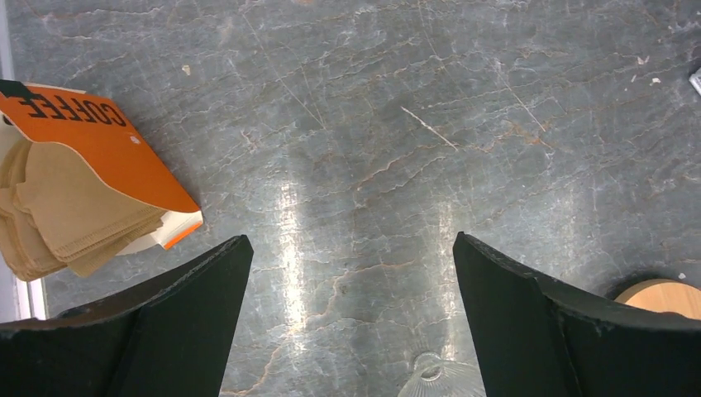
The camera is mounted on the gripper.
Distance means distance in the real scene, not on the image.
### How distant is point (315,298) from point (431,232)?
13.1 cm.

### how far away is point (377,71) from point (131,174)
22.7 cm.

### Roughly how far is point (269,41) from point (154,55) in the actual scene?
10.5 cm.

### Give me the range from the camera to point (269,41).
32.7 cm.

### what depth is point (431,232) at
35.1 cm.

